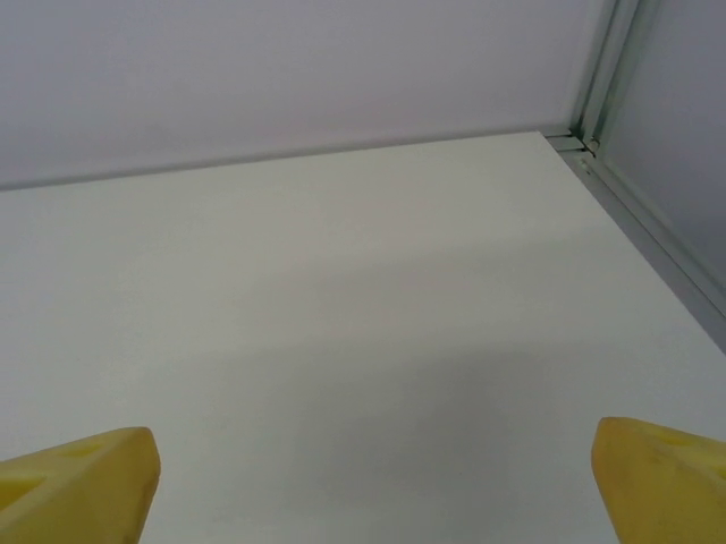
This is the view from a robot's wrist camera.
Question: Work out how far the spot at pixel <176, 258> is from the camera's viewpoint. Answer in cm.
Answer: 32.7cm, roughly.

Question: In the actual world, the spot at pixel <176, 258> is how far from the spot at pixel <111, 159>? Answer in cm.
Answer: Roughly 17.7cm in a straight line.

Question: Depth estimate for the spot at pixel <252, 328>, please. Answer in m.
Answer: Maybe 0.279m.

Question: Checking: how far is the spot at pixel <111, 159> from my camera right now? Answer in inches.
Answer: 16.8in or so.

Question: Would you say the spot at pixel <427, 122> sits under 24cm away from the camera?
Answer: no

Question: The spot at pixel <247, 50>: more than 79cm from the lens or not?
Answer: no

